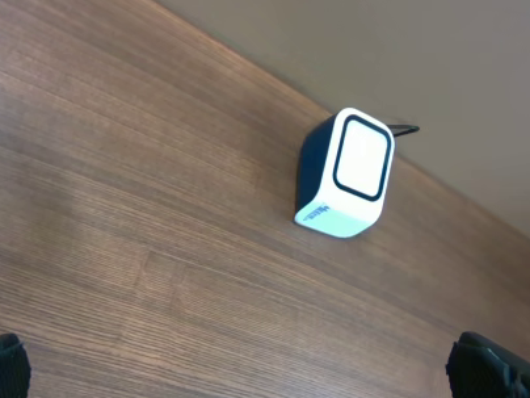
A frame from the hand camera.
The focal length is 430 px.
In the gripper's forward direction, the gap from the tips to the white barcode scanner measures 36.7 cm.
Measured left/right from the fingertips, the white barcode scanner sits 11.6 cm right.
